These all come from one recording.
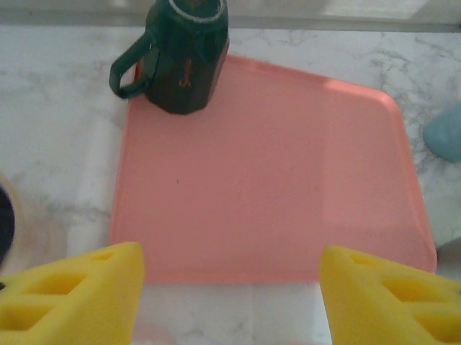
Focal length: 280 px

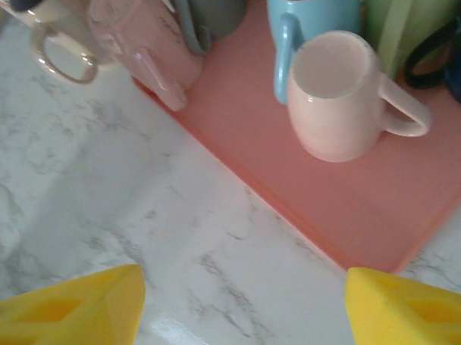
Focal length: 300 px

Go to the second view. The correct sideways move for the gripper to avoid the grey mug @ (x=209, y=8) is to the right.
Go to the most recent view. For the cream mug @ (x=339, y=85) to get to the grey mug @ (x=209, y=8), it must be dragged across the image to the left.
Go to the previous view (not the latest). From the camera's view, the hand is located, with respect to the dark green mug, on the right.
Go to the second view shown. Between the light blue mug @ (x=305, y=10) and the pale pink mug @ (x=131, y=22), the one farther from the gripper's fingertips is the pale pink mug.
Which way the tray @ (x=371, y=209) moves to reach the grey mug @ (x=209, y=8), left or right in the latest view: left.
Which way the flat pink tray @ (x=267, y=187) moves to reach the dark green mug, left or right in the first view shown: left.
